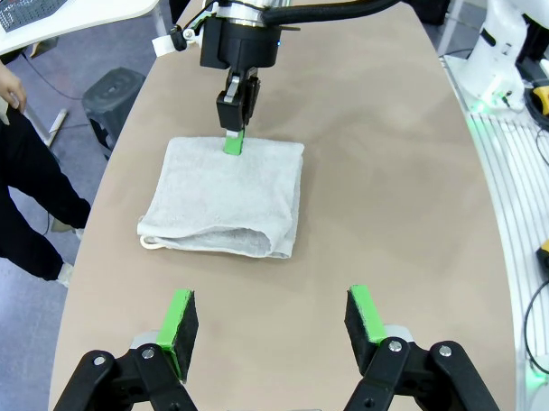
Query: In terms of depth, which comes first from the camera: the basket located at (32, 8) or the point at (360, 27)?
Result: The point at (360, 27).
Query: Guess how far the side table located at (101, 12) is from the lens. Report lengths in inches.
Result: 30.0 in.
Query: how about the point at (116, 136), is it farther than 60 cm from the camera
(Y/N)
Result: Y.
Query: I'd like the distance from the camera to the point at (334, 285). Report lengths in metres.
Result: 0.370 m.
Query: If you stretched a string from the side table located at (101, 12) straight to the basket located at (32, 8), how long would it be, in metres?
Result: 0.373 m.
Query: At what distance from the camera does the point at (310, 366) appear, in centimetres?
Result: 32.4 cm.
